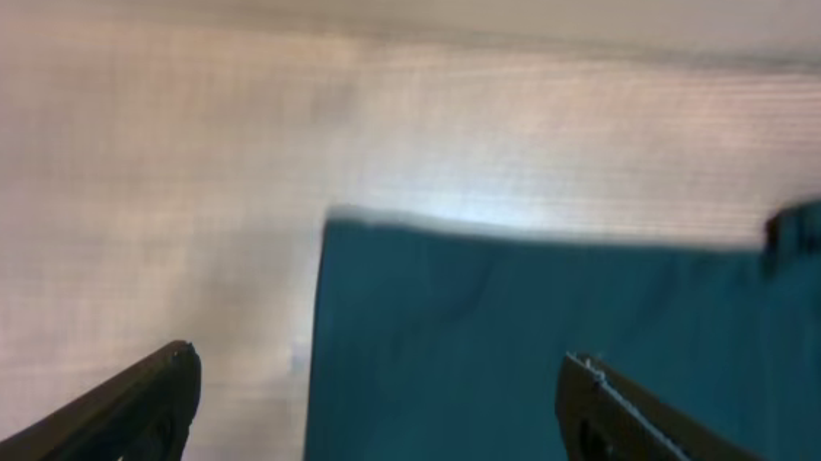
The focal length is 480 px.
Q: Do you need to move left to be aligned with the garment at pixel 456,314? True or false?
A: False
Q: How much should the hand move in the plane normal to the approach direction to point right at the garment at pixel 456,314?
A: Right 5.2 cm, down 14.5 cm
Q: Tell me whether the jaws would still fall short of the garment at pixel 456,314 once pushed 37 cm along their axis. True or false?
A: False
